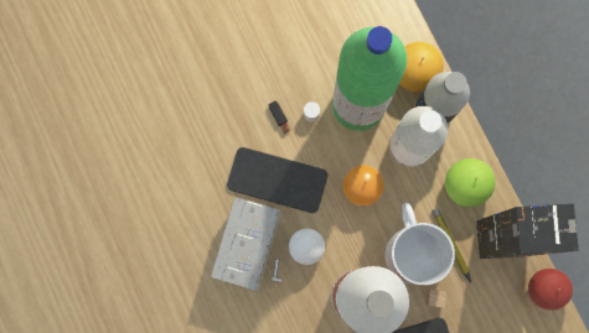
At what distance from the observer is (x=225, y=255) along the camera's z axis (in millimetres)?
1036

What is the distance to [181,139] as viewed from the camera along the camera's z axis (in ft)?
3.71

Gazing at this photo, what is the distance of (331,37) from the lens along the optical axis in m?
1.16

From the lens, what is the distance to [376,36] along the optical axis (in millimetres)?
830

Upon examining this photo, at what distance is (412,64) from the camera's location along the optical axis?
1.07m

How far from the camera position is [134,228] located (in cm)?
110.8

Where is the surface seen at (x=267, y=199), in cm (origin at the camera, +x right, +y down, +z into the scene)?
(-4.4, 5.4, 110.5)

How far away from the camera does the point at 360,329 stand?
0.84 m

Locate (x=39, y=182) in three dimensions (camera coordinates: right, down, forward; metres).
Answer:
(-0.423, 0.026, 1.122)

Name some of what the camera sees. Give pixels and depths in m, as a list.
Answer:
- phone (277, 180): 1.109 m
- bottle (371, 300): 0.779 m
- mug (419, 251): 1.091 m

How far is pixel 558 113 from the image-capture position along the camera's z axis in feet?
5.07

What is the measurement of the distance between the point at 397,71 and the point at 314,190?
288 millimetres
